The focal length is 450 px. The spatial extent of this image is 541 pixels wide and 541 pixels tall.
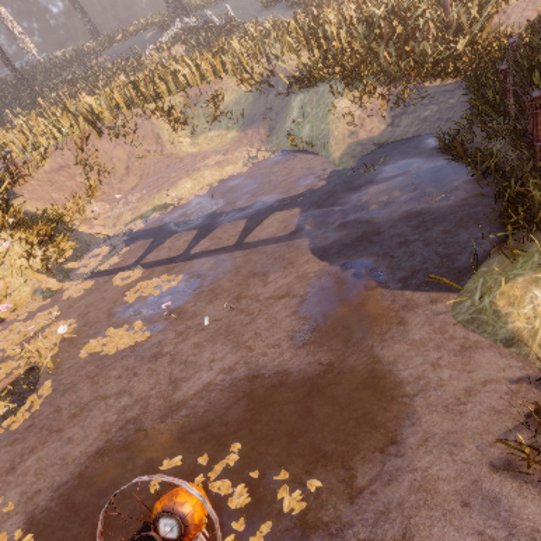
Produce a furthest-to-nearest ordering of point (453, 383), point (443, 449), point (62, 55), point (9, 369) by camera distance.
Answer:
point (62, 55) > point (9, 369) > point (453, 383) > point (443, 449)

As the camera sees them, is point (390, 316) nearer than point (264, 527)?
No

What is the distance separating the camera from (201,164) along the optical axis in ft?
45.9

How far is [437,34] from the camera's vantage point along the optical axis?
1171cm

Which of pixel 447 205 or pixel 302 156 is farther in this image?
pixel 302 156

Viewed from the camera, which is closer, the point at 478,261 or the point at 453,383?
the point at 453,383

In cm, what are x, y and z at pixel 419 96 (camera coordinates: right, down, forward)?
(375, -431, 1095)

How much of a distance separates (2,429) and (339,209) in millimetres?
6274

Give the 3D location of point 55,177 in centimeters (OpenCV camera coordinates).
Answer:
(-630, -275, 1475)

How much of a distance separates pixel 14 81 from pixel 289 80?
140ft

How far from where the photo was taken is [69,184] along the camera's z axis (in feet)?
48.5

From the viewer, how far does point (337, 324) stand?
5639 mm

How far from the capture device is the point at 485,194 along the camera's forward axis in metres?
6.94

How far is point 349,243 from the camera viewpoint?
7282mm

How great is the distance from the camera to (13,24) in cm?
5327

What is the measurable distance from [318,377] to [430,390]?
1292mm

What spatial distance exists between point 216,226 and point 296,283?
12.5 ft

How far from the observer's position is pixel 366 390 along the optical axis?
14.9 ft

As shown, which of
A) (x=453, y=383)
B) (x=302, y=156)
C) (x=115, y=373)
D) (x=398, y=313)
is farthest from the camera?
(x=302, y=156)

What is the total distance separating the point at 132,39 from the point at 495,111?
4826cm

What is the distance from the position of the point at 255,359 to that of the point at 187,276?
10.7 feet

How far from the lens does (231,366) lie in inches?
227

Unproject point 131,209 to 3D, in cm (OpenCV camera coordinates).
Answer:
(-364, -161, 1292)
